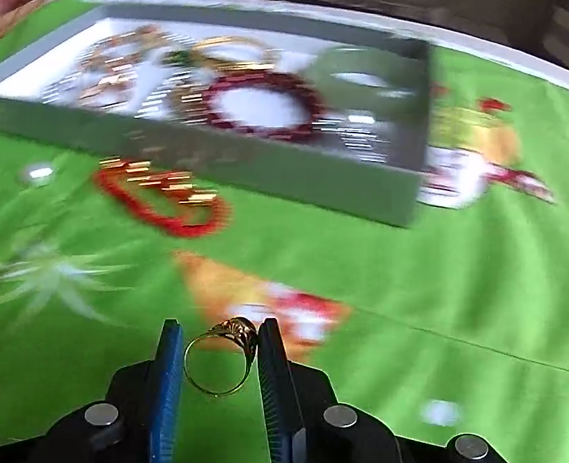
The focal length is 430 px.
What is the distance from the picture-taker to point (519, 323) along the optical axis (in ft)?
0.51

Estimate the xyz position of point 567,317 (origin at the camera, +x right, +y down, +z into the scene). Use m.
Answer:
(0.127, 0.037, 0.158)

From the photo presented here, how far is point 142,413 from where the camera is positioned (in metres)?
0.07

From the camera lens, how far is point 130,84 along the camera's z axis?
26.8 cm

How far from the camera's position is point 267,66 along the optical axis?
292 millimetres

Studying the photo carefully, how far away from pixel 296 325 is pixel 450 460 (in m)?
0.09

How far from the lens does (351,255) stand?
0.18 metres

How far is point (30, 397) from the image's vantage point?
4.92 inches

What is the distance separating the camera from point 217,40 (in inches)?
11.96

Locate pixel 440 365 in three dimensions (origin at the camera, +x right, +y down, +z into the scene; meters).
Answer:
(0.058, 0.048, 0.145)

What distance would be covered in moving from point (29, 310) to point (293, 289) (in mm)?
107

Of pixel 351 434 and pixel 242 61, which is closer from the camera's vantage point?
pixel 351 434

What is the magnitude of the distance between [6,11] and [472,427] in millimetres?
1261

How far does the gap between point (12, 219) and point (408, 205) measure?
7.42 inches

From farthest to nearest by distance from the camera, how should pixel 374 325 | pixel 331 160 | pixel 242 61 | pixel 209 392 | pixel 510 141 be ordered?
pixel 242 61 > pixel 510 141 > pixel 331 160 > pixel 374 325 > pixel 209 392

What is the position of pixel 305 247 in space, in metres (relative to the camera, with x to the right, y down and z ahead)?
(0.009, 0.007, 0.182)

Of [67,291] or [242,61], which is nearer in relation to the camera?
[67,291]

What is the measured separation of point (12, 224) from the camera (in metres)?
0.18

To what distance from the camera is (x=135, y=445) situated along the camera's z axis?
0.215 feet

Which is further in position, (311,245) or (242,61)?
(242,61)

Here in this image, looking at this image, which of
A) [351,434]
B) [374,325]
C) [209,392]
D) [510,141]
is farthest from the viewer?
[510,141]
